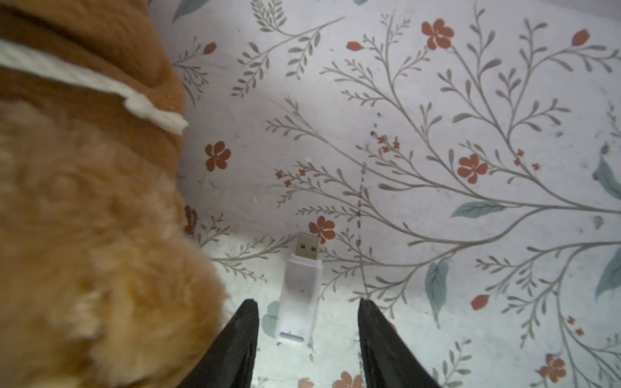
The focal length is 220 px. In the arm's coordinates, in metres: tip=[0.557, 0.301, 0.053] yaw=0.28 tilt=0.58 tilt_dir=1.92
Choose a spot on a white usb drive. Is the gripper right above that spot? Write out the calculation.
White usb drive: at (301, 291)
Where the gripper would land: (311, 292)
Gap right in the image ≈ -0.006 m
Gap up in the image ≈ 0.000 m
Image right, in the arm's axes = (cos(yaw), sin(yaw)) = (cos(0.28), sin(0.28)) = (0.961, 0.276)
Image up, in the arm's axes = (-sin(yaw), cos(yaw)) = (-0.276, 0.961)
Move = gap right · image right + gap up · image up = -0.006 · (0.961, 0.276) + 0.000 · (-0.276, 0.961) = (-0.006, -0.002) m
Target = tip + move = (0.557, 0.301) + (-0.006, -0.002) = (0.551, 0.299) m
Distance to move = √((-0.006)² + (-0.002)²) = 0.006 m
Lined up (within 0.02 m)? 0.006 < 0.02, so yes
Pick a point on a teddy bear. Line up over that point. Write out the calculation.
Teddy bear: at (84, 235)
Where the gripper would land: (311, 292)
Gap right in the image ≈ -0.051 m
Gap up in the image ≈ 0.035 m
Image right, in the arm's axes = (cos(yaw), sin(yaw)) = (cos(0.28), sin(0.28)) = (0.961, 0.276)
Image up, in the arm's axes = (-sin(yaw), cos(yaw)) = (-0.276, 0.961)
Move = gap right · image right + gap up · image up = -0.051 · (0.961, 0.276) + 0.035 · (-0.276, 0.961) = (-0.059, 0.020) m
Target = tip + move = (0.557, 0.301) + (-0.059, 0.020) = (0.498, 0.321) m
Distance to move = √((-0.059)² + 0.020²) = 0.062 m
Already lined up (within 0.02 m)? 0.062 ≥ 0.02, so no
